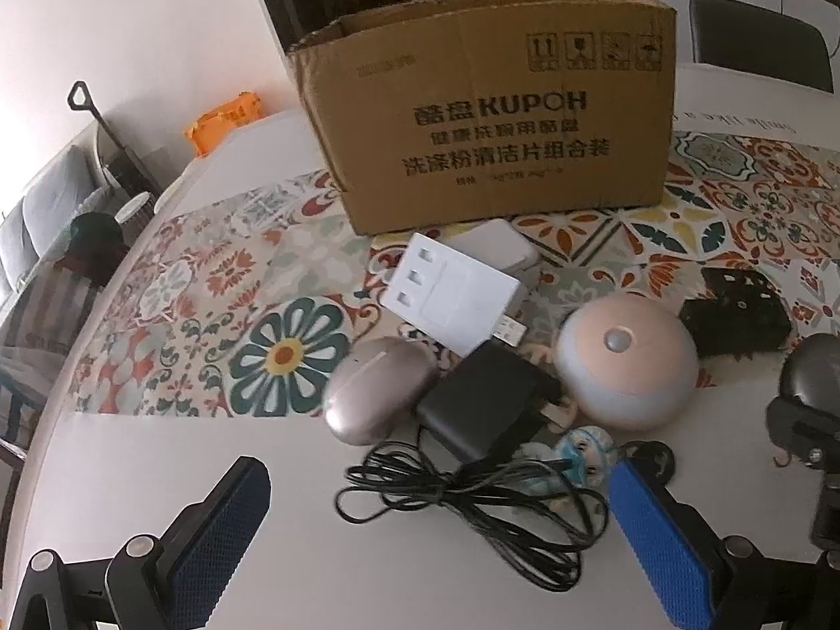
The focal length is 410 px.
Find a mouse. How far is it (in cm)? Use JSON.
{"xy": [382, 379], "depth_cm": 19.3}
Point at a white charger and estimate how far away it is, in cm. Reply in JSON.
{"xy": [442, 291], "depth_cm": 22.4}
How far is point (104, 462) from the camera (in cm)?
23.2
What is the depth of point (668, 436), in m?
0.17
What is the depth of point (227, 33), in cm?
112.6
